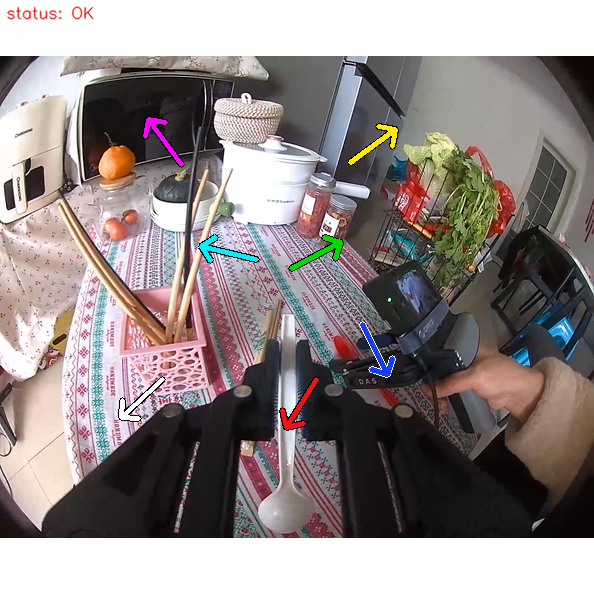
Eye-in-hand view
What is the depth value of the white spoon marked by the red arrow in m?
0.106 m

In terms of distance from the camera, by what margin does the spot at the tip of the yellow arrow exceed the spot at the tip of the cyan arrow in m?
0.727 m

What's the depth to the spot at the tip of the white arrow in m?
0.175 m

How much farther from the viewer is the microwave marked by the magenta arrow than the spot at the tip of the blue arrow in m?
0.182 m

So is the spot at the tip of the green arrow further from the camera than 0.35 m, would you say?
yes

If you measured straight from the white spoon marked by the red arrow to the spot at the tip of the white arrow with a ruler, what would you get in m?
0.210 m

